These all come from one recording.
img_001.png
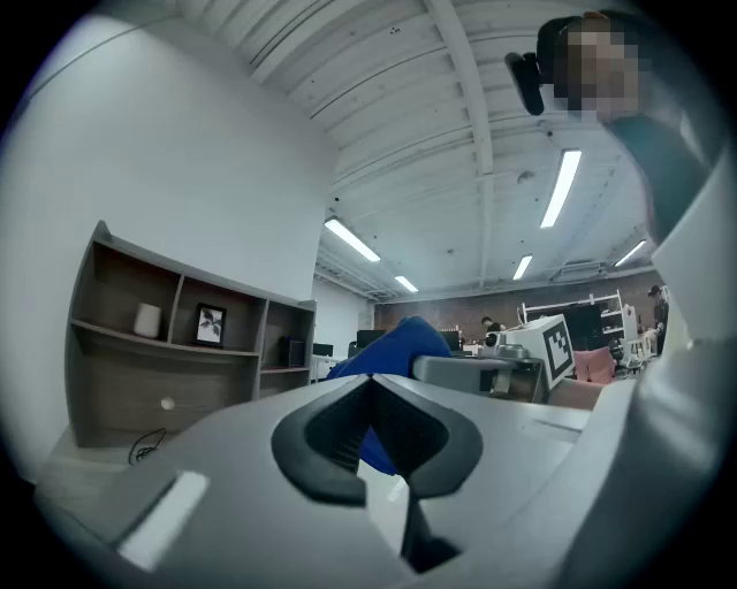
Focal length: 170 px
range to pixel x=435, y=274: 4.31 m
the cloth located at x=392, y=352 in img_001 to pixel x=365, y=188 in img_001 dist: 2.37 m
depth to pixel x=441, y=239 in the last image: 2.98 m
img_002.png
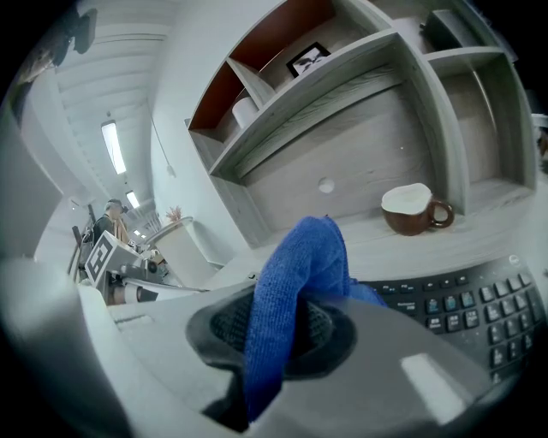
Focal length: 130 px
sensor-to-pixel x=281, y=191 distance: 0.47 m
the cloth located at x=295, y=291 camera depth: 0.08 m
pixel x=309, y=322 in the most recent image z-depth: 0.07 m
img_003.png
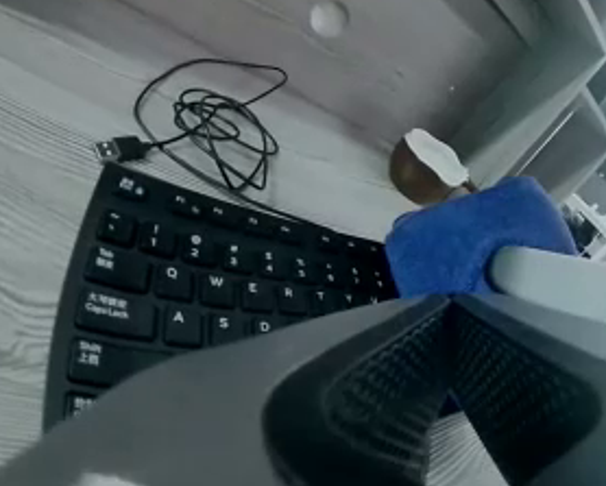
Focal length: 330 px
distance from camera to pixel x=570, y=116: 0.52 m
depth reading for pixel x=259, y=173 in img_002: 0.48 m
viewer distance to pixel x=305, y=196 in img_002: 0.43 m
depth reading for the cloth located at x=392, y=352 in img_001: 0.15 m
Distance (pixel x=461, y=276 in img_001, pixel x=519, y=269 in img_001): 1.53 m
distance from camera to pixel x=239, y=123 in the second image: 0.32 m
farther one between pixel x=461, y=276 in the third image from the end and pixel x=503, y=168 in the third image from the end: pixel x=461, y=276 in the third image from the end
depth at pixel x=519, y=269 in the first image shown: 2.92 m
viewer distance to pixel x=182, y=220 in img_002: 0.91 m
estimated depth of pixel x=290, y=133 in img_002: 0.33 m
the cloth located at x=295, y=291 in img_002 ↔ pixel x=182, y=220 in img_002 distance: 1.13 m
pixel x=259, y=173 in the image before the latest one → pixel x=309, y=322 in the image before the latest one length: 0.48 m
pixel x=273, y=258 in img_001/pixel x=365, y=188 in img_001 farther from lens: pixel x=365, y=188 in img_001
